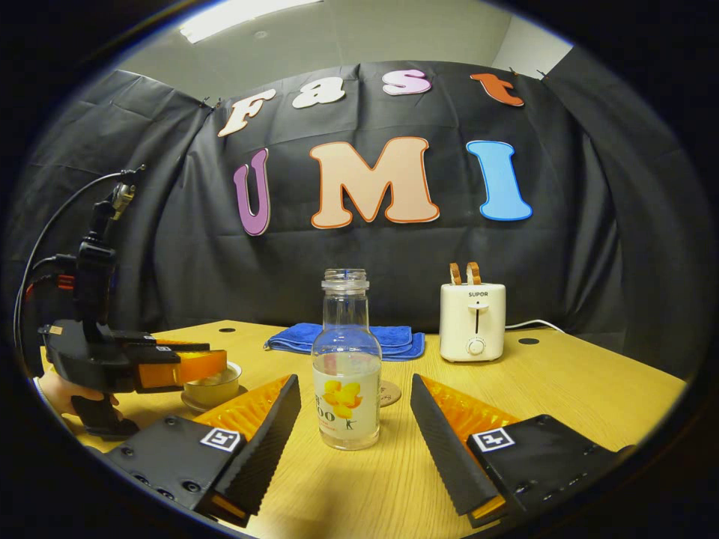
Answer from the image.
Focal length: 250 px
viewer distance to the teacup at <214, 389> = 201mm
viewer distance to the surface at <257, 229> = 736mm
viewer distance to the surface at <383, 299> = 648mm
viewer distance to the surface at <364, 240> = 659mm
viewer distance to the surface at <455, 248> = 600mm
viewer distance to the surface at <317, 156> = 683mm
